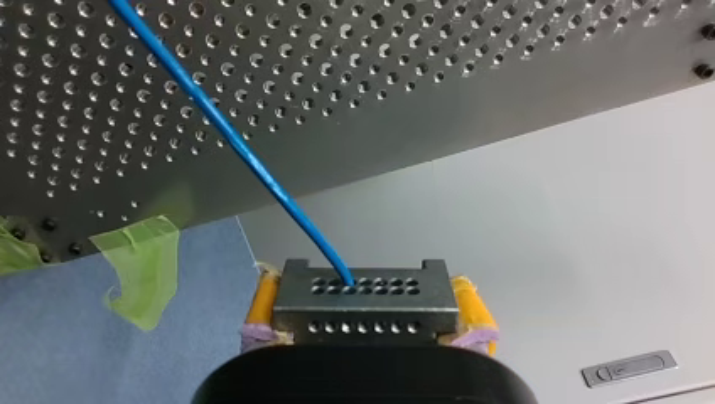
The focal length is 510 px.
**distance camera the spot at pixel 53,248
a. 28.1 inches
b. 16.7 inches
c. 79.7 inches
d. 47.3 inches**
b

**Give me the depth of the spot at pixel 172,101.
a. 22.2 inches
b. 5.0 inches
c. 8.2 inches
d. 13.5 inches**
d

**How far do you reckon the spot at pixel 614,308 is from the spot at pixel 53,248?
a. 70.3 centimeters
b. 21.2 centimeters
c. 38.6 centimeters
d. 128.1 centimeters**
a

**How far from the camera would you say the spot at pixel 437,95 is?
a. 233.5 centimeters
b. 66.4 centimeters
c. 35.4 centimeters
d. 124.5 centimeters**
c

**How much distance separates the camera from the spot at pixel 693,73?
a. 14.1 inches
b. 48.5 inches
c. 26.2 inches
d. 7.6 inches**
a

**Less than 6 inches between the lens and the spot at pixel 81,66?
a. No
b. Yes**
a

